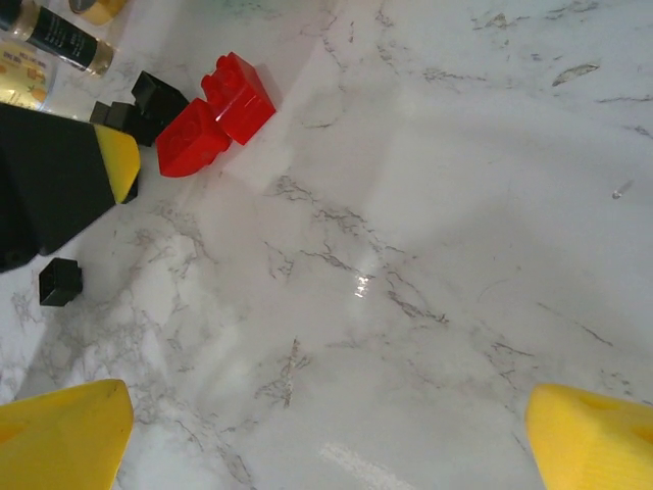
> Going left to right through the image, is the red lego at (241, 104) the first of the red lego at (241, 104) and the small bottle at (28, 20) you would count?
no
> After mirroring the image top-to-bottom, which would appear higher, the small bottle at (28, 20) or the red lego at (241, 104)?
the red lego
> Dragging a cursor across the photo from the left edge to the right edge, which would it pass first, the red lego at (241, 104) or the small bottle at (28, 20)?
the small bottle
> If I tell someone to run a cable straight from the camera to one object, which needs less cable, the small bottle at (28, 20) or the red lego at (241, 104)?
the red lego
